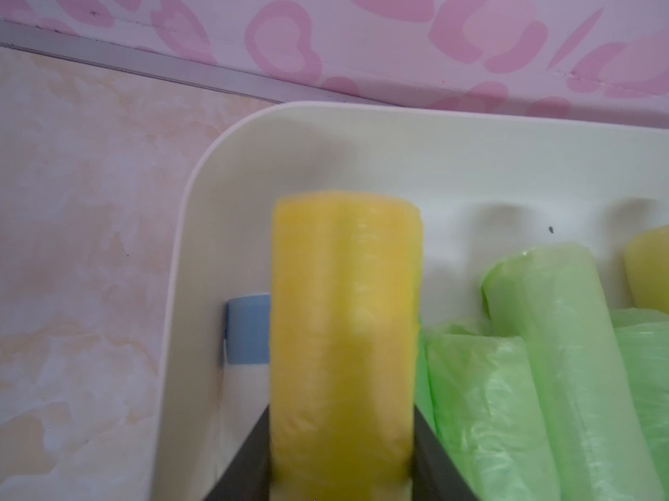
| farther of point (471,482) and point (179,105) | point (179,105) |
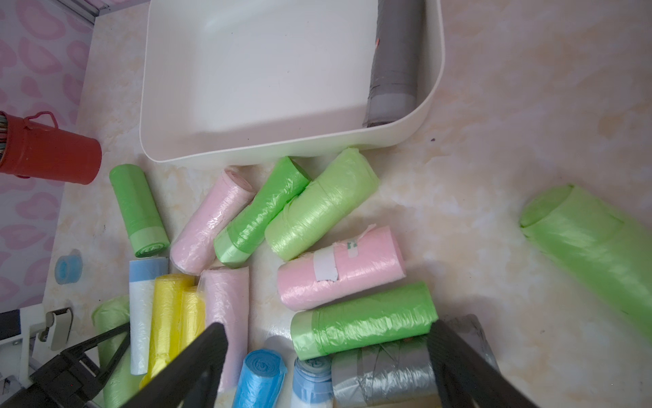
| farther of point (96,129) and point (492,55) | point (96,129) |
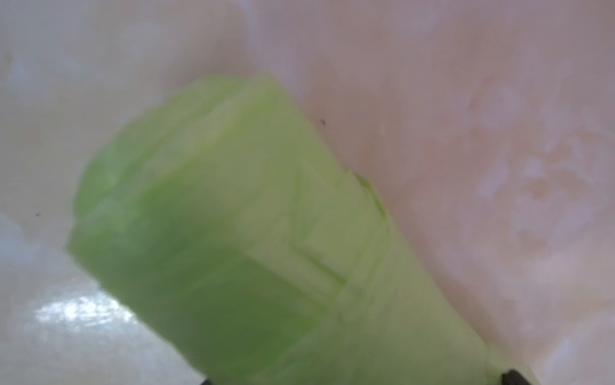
| farther of point (135,74) and point (583,354) | point (583,354) |
